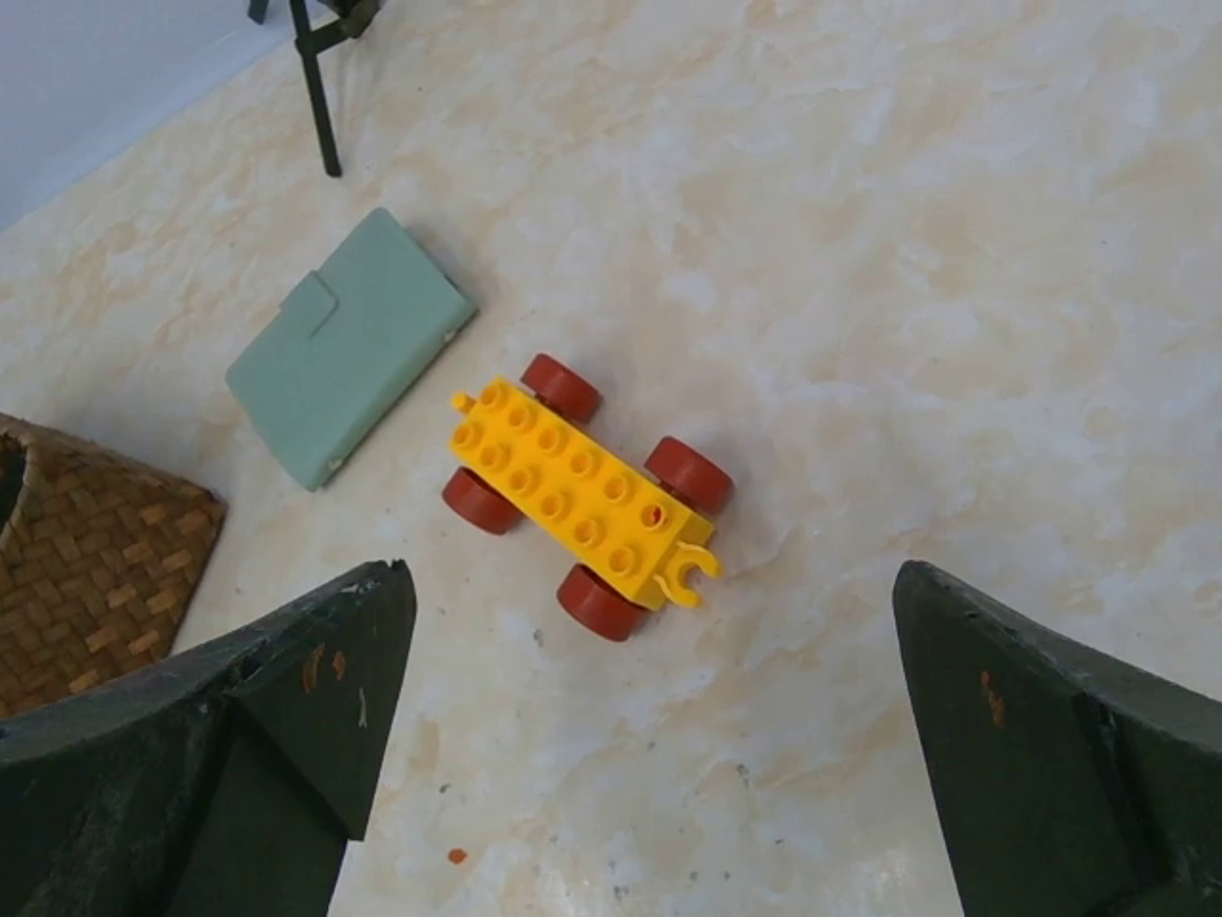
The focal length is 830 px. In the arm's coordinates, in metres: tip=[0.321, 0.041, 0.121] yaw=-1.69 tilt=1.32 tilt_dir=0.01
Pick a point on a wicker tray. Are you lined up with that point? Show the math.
Wicker tray: pixel (35, 543)
Going straight down, the gripper lands at: (820, 671)
Error right in the image ≈ -0.273 m
Error up in the image ≈ 0.055 m
Image right, in the arm's axes = (cos(yaw), sin(yaw)) = (cos(-1.69), sin(-1.69)) = (-0.119, -0.993)
Image up, in the arm's axes = (-sin(yaw), cos(yaw)) = (0.993, -0.119)
Move = error right * image right + error up * image up = -0.273 * (-0.119, -0.993) + 0.055 * (0.993, -0.119) = (0.087, 0.265) m
Goal = tip + move = (0.321, 0.041) + (0.087, 0.265) = (0.408, 0.306) m
Length of the move = sqrt(0.087^2 + 0.265^2) = 0.279 m
Lined up (within 0.02 m)? 0.279 >= 0.02, so no
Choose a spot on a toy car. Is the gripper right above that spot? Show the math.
Toy car: pixel (535, 472)
Going straight down, the gripper lands at: (820, 671)
Error right in the image ≈ -0.081 m
Error up in the image ≈ 0.065 m
Image right, in the arm's axes = (cos(yaw), sin(yaw)) = (cos(-1.69), sin(-1.69)) = (-0.119, -0.993)
Image up, in the arm's axes = (-sin(yaw), cos(yaw)) = (0.993, -0.119)
Move = error right * image right + error up * image up = -0.081 * (-0.119, -0.993) + 0.065 * (0.993, -0.119) = (0.074, 0.073) m
Goal = tip + move = (0.321, 0.041) + (0.074, 0.073) = (0.395, 0.114) m
Length of the move = sqrt(0.074^2 + 0.073^2) = 0.104 m
Lined up (within 0.02 m)? 0.104 >= 0.02, so no
